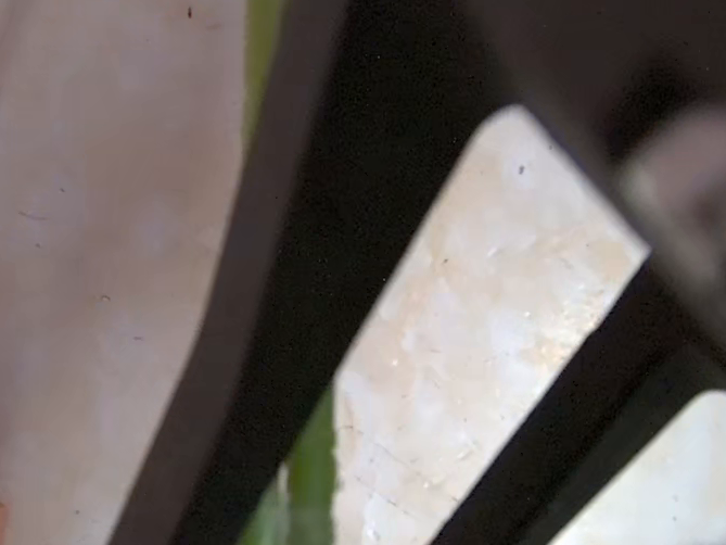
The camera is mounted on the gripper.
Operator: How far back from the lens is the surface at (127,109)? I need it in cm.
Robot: 23.3 centimetres
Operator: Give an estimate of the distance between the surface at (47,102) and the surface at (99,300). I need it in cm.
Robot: 6.0 centimetres
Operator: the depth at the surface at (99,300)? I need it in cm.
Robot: 21.7 centimetres
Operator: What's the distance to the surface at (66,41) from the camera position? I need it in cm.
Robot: 23.4 centimetres
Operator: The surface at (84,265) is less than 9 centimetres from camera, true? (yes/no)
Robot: no
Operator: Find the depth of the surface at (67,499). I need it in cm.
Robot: 20.1 centimetres
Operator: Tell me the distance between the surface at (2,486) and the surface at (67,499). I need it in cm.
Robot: 1.9 centimetres
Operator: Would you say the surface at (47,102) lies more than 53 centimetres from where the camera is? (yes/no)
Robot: no
